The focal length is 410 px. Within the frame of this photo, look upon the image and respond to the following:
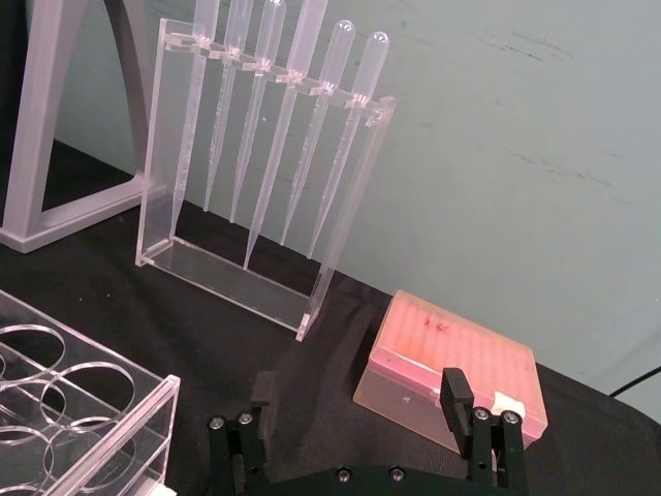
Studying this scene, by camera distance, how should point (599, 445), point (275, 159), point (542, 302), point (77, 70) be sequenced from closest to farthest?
1. point (275, 159)
2. point (599, 445)
3. point (542, 302)
4. point (77, 70)

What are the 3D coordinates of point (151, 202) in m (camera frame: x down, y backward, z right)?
(-0.037, -0.321, -0.141)

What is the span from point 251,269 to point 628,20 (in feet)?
1.801

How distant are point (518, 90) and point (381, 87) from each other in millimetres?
196

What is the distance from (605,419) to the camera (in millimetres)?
359

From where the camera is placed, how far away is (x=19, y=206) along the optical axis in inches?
11.80

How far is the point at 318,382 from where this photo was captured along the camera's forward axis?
297mm

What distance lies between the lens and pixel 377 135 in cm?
26.3

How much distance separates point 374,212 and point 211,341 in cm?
46.0

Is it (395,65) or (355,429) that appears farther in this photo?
(395,65)

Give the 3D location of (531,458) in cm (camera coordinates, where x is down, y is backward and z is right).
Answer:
(15.7, -30.2, 15.1)

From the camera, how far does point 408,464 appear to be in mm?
266

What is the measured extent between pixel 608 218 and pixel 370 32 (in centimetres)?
44.8

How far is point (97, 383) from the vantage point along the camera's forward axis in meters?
0.242

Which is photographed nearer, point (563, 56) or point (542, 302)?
point (563, 56)

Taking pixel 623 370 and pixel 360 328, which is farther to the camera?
pixel 623 370

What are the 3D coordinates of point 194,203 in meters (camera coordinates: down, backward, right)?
(-0.093, -0.827, -0.275)

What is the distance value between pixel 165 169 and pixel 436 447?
0.285 metres

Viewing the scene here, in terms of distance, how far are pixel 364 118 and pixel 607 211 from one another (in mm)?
508

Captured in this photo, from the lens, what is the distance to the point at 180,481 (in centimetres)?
21.7

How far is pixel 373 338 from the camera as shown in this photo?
1.163 feet

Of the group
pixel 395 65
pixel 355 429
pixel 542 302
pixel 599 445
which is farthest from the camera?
pixel 542 302

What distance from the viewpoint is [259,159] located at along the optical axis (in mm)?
735
